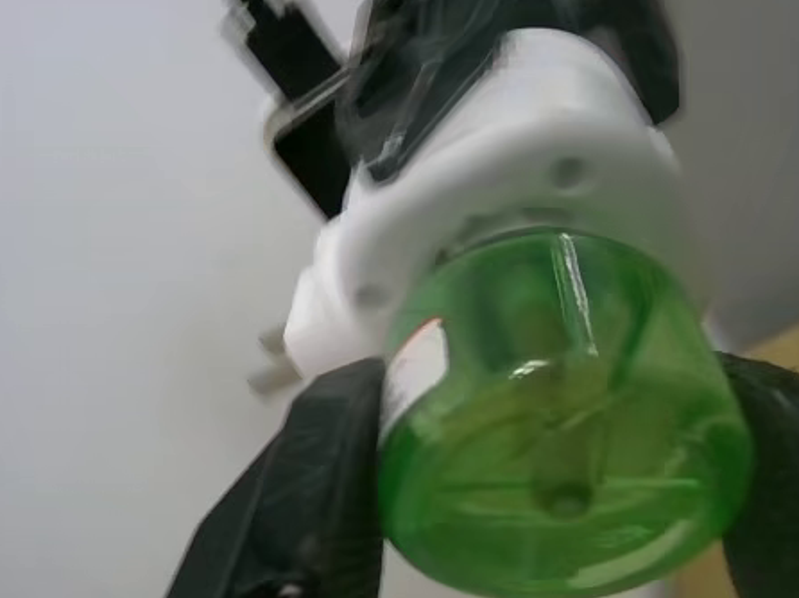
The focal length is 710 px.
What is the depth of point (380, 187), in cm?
10.0
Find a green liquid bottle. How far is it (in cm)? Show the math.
Location: (567, 443)
Edges: (384, 417), (740, 417)
Size in pixels = 740 - 384 = 356 px
Real size ≈ 3.8 cm
Distance = focal length × real size / size in pixels = 710 × 3.8 / 356 = 7.6 cm
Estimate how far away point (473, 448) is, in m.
0.08
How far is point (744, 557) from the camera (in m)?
0.08
